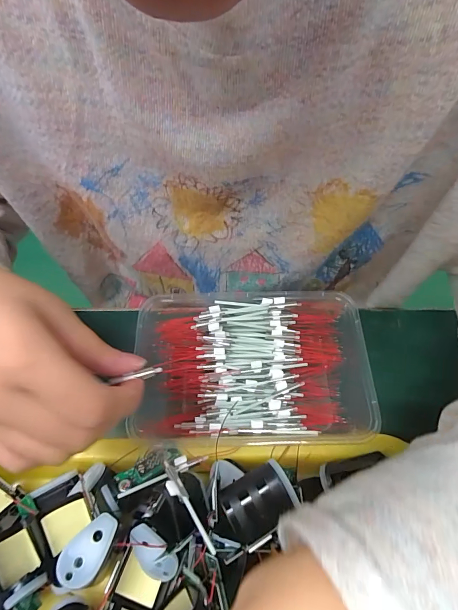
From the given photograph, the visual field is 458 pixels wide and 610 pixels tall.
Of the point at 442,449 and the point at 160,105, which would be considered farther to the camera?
the point at 160,105

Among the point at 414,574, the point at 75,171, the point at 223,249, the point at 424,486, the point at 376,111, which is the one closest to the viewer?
the point at 414,574

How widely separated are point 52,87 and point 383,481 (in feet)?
0.833

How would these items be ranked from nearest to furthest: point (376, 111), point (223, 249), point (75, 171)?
point (376, 111)
point (75, 171)
point (223, 249)

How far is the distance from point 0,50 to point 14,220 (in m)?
0.146

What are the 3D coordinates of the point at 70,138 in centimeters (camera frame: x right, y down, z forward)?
(-9.4, -9.9, 20.2)

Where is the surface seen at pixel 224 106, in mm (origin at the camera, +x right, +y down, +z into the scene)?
(-3, -105, 182)

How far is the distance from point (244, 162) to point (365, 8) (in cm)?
8.3

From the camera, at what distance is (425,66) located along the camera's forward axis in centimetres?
16.3

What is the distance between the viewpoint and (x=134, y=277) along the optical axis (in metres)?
0.329

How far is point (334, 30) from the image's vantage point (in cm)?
15.2

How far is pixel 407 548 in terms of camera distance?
116 mm

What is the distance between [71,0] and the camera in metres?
0.158

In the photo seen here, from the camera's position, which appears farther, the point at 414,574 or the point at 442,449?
the point at 442,449

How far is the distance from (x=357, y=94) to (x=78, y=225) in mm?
227

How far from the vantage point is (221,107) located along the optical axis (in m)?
0.182

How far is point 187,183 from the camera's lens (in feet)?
0.713

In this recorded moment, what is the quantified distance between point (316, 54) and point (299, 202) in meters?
0.083

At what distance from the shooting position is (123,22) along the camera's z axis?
15.8 cm

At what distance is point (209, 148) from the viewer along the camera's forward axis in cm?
19.3

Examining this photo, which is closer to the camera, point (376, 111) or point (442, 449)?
point (442, 449)

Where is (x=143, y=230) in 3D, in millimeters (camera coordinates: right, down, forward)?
(-62, -54, 249)

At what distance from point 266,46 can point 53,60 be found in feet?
0.367
